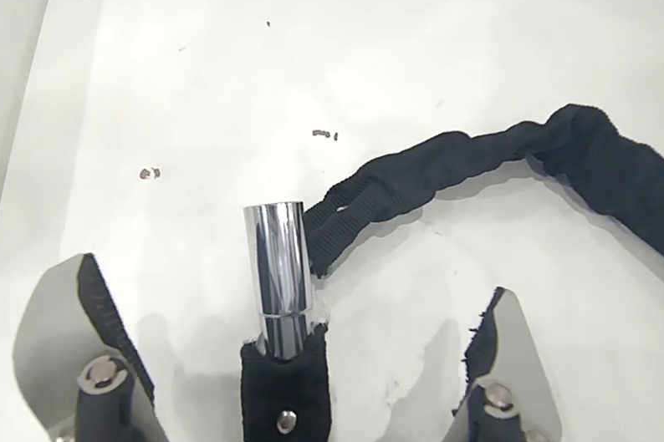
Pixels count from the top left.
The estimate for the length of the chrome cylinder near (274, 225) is forty-seven millimetres.
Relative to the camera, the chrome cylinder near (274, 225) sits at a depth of one hundred nineteen millimetres.
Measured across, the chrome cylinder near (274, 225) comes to seventeen millimetres.
